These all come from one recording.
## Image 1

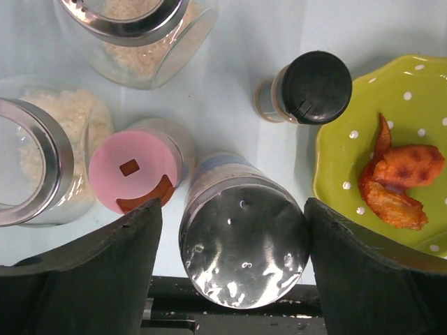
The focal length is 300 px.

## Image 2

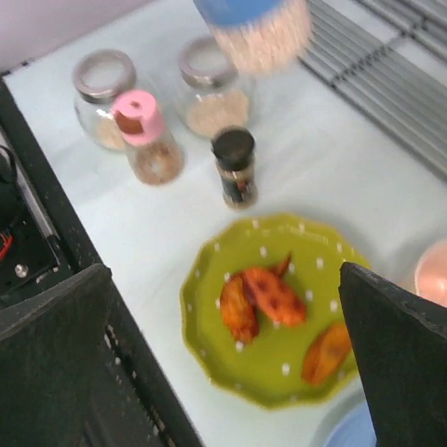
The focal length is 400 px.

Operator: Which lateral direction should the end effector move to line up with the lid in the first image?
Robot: Right
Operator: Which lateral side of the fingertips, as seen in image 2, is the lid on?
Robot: Left
